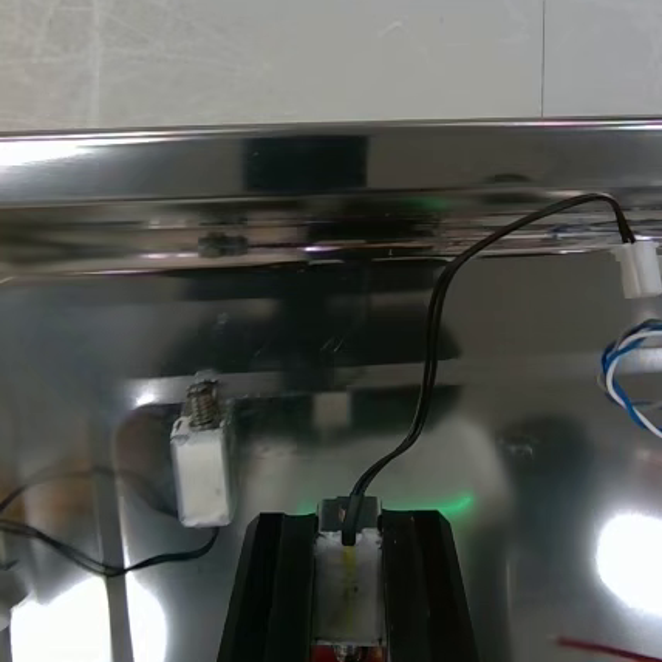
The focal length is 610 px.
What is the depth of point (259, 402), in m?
0.14
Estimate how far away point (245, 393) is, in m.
0.14
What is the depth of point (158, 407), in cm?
13.5
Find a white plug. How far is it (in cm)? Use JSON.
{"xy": [641, 266], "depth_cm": 14.0}
